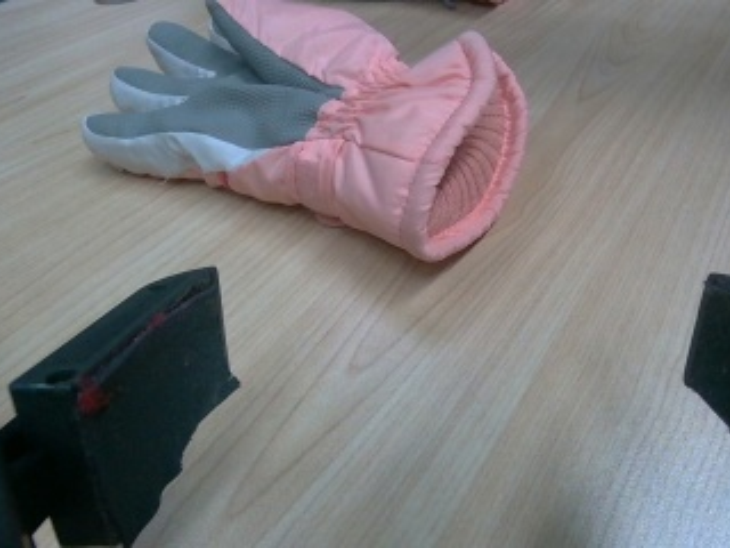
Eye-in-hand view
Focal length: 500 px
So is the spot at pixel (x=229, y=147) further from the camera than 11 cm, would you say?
yes

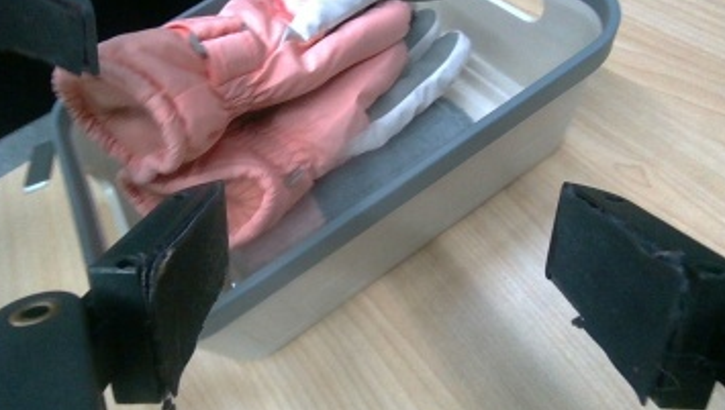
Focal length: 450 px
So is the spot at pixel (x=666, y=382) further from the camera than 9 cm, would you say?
no

